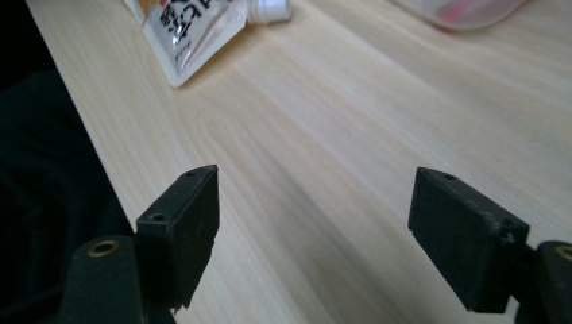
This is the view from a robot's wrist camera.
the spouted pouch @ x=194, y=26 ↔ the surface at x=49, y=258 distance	210 mm
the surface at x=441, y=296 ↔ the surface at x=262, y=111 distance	125 mm
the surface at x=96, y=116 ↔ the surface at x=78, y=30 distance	123 mm
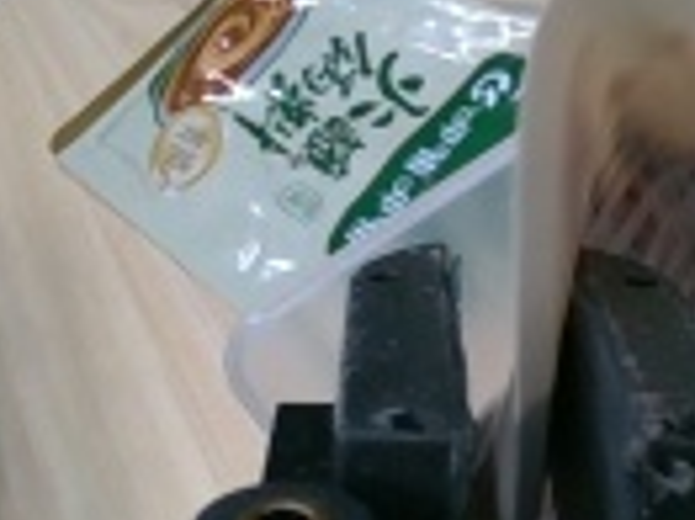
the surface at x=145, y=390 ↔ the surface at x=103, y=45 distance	166 mm
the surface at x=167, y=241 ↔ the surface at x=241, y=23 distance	75 mm
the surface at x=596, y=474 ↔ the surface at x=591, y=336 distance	12 mm
